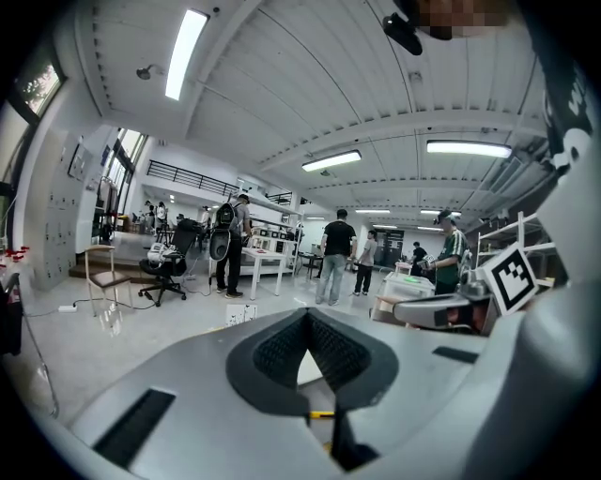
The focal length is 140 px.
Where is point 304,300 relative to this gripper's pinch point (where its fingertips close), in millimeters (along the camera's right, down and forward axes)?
(52, 1091, 2374)

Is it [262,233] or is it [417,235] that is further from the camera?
[417,235]

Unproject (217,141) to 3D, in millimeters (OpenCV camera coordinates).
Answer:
(-1848, -2154, 2478)

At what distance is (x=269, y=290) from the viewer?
266.9 centimetres

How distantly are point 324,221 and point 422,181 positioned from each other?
3301 mm

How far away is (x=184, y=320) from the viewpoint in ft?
3.958

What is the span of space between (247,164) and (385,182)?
3.578 meters

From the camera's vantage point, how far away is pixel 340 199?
4.971 m

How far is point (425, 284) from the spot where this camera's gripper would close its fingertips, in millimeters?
2139

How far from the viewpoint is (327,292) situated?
3.088 meters

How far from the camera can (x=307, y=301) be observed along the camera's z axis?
2459 mm

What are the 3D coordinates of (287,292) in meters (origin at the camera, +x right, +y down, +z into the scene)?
(-0.272, 1.086, 2.704)

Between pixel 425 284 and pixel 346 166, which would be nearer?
pixel 425 284

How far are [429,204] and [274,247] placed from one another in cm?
599.1

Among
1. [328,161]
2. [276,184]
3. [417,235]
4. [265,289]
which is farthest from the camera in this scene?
[417,235]

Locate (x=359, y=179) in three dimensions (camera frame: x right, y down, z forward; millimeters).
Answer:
(1531, -1576, 3447)

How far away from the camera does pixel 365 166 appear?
2.801 m

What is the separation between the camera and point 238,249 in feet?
6.813

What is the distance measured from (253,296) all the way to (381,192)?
170.64 inches

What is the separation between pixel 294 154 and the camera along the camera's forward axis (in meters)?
2.569

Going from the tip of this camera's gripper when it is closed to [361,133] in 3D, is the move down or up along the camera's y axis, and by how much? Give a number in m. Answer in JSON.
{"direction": "up", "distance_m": 1.591}

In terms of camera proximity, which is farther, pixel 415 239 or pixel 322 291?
pixel 415 239

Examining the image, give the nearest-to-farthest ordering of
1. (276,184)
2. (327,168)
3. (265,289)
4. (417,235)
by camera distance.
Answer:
(265,289)
(327,168)
(276,184)
(417,235)

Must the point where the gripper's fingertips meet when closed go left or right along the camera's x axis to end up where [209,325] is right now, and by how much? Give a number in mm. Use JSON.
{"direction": "left", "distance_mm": 1036}

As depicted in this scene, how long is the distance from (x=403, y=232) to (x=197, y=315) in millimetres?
6552

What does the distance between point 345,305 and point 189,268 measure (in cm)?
342.2

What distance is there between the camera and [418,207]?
4.105 metres
